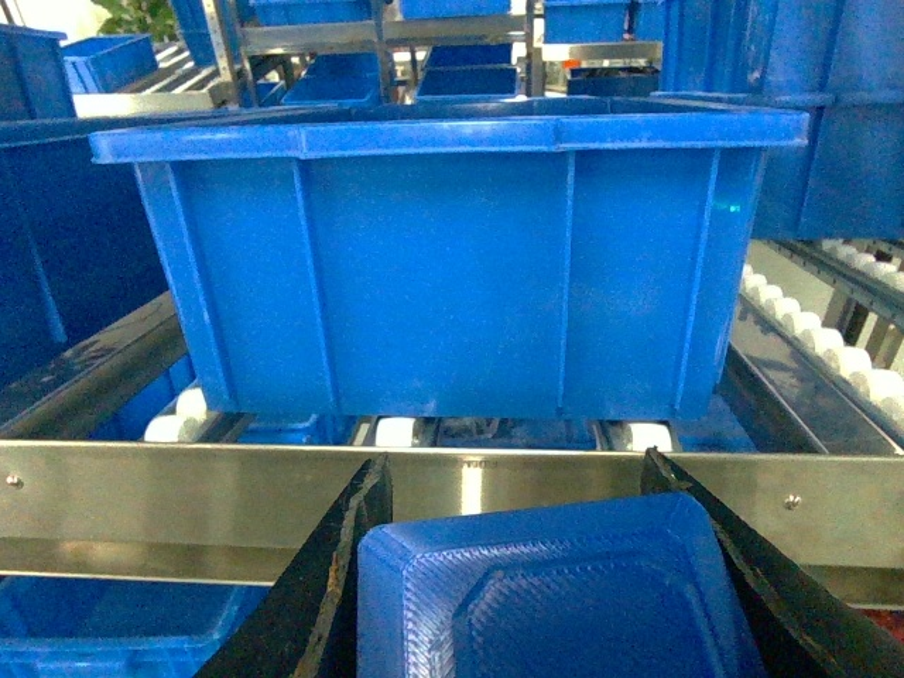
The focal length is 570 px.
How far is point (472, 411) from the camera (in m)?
0.340
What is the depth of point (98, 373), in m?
0.380
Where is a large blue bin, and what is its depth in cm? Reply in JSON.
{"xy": [369, 260], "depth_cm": 30.1}
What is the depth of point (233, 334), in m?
0.330
